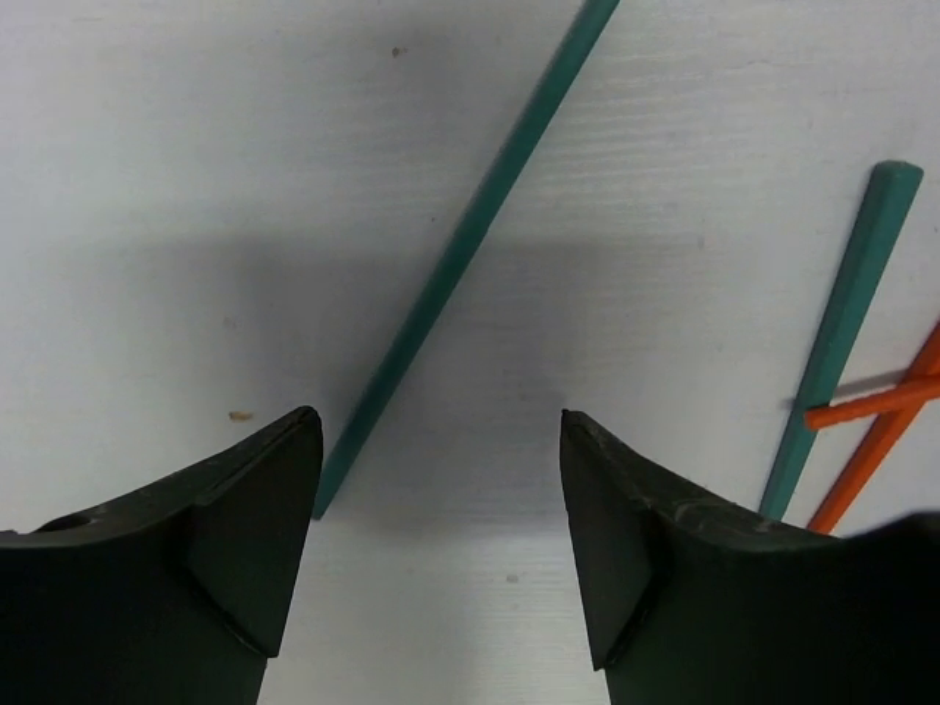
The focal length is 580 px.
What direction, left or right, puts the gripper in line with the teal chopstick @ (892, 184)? Right.
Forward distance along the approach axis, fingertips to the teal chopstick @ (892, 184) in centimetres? 2 cm.
